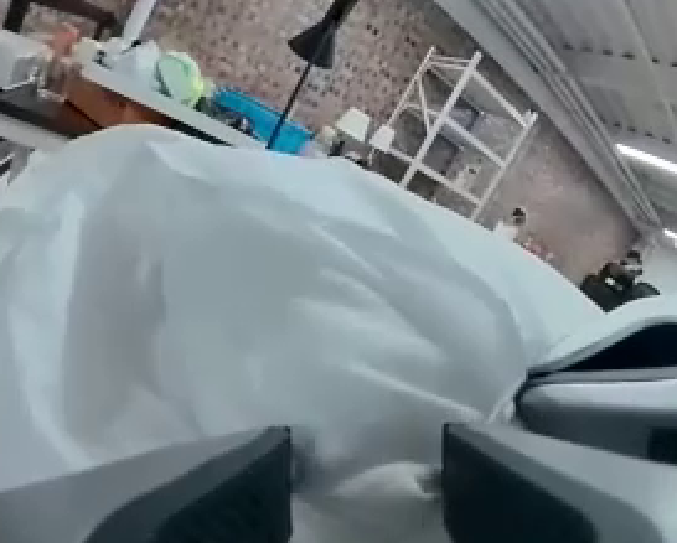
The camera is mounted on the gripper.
Please give distance of the point at [646, 254] from the point at [559, 167]. Give it in m.
Answer: Approximately 2.7 meters.
Please give distance of the point at [432, 8] from the point at [512, 204]. Give it in m.
Answer: Approximately 2.5 meters.
Please give distance of the point at [442, 147] from the point at [16, 132]. Give it in m.
Answer: Approximately 3.5 meters.
How much farther into the scene does the point at [646, 254] lie than the point at [16, 132] in m?
Answer: Approximately 4.7 meters.
Estimate how far from the lens the point at [442, 147] is. Give it in m.
Answer: Approximately 3.5 meters.
Check whether the point at [432, 8] lies at a greater depth than the point at [559, 167].
Answer: No.
checking depth order, the point at [512, 204] or the point at [432, 48] nearer the camera?
Answer: The point at [432, 48].
